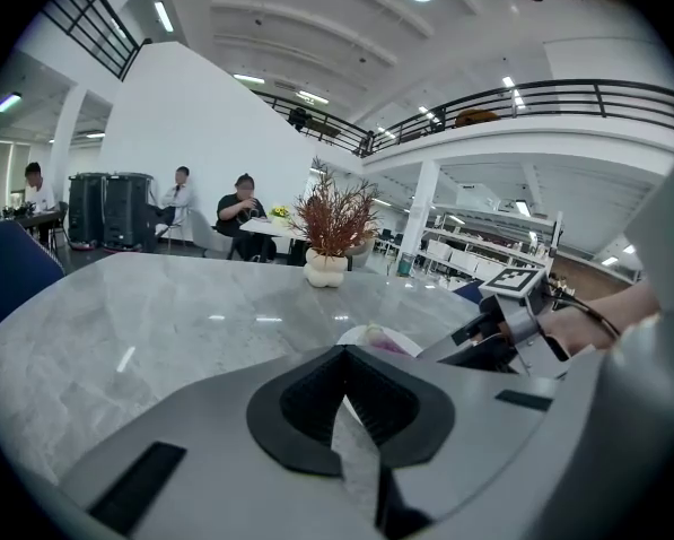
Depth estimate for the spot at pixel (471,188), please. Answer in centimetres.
191.2 centimetres.
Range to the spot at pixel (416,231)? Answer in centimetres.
288.1 centimetres.
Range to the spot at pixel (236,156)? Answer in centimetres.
218.7 centimetres.
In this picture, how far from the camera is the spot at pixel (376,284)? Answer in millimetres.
560 millimetres.
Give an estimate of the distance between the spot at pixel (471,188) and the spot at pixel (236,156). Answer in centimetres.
361.0 centimetres.
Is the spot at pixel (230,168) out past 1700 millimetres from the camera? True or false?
True.
